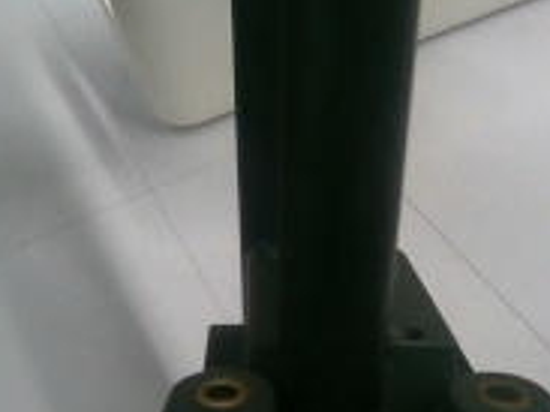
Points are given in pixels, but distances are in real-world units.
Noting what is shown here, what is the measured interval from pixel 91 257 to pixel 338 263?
22.4cm

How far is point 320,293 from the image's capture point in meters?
0.070

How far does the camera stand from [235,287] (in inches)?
10.14

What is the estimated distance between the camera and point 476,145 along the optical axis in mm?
297

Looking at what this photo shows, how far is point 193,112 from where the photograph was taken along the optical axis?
0.317 metres

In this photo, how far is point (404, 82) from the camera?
2.54 inches

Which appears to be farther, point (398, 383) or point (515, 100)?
point (515, 100)

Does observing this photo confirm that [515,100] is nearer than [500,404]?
No

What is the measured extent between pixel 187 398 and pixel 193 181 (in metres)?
0.232

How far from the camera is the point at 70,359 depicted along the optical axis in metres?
0.241

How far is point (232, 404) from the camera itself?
0.072 m

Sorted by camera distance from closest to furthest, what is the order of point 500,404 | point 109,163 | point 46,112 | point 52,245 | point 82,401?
1. point 500,404
2. point 82,401
3. point 52,245
4. point 109,163
5. point 46,112

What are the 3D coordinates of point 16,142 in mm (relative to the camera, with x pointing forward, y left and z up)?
(334, 132, 32)

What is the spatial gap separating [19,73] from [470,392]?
0.360 m

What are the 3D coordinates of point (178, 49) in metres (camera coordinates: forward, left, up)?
(0.292, 0.042, 0.068)

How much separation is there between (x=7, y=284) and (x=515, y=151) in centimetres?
22.6

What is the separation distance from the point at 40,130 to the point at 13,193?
46mm

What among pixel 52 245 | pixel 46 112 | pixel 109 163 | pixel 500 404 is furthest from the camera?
pixel 46 112

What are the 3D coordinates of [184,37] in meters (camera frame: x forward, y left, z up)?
(0.289, 0.039, 0.072)

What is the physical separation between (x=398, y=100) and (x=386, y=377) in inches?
1.30

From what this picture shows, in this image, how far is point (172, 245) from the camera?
276mm

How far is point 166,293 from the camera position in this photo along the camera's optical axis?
10.17 inches

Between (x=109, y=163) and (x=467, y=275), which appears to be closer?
(x=467, y=275)
